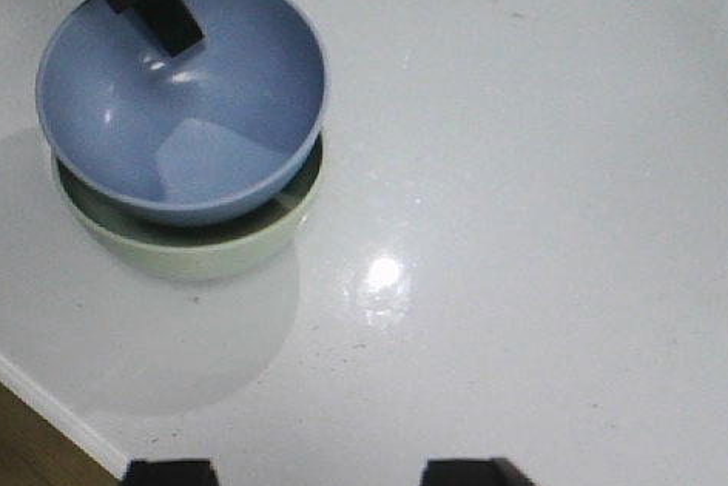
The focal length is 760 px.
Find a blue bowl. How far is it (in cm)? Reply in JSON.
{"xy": [192, 138], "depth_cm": 41.7}
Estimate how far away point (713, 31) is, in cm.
52.6
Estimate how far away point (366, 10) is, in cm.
51.9
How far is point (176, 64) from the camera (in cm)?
40.6
